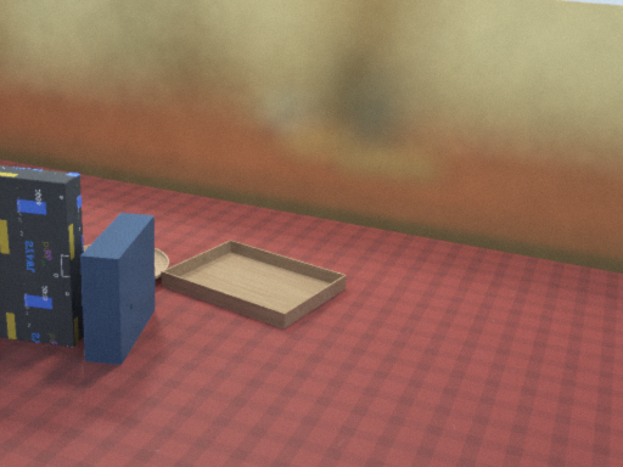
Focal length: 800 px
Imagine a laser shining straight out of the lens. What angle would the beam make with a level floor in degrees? 21
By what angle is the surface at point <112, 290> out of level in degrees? 90
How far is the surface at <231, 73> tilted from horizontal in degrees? 90
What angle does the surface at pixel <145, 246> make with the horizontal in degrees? 90
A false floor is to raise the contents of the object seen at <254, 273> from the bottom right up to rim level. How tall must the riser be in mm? 18
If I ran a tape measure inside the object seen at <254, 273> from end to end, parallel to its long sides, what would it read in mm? 187
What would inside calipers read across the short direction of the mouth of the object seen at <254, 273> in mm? 140
